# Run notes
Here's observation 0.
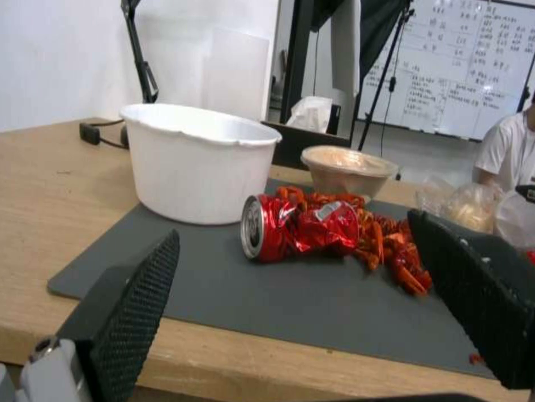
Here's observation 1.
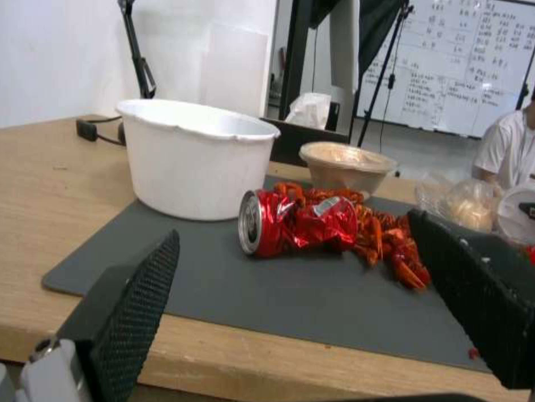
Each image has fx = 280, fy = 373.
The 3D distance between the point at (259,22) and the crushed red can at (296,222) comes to 56.4 centimeters.
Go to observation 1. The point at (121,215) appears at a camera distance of 32.5 centimeters.
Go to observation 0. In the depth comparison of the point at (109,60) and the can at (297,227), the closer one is the can at (297,227).
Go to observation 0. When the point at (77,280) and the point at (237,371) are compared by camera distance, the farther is the point at (77,280).
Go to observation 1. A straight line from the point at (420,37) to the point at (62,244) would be 273.3 centimeters long.
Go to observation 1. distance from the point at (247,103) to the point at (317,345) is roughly 60.1 centimeters
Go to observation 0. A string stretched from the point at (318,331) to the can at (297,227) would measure 9.8 centimeters.
